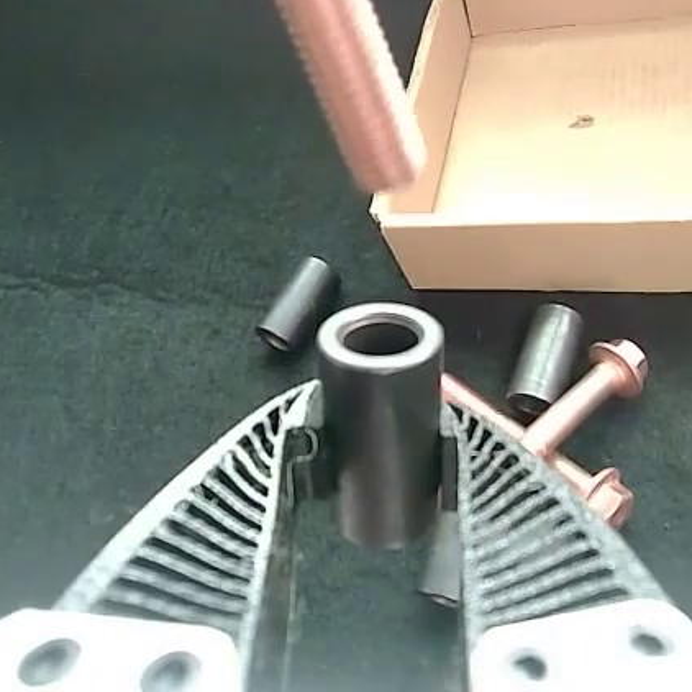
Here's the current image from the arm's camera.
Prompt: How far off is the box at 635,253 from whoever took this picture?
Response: Approximately 0.255 m.

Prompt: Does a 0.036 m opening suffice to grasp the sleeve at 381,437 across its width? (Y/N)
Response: Y

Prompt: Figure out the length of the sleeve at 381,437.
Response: My estimate is 0.041 m.

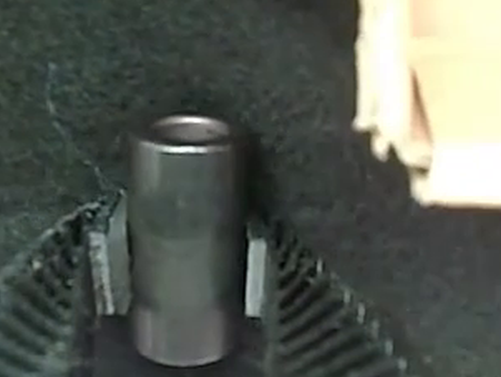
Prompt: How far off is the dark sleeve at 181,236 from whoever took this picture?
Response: Approximately 0.118 m.

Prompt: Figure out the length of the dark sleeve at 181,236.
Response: My estimate is 0.042 m.

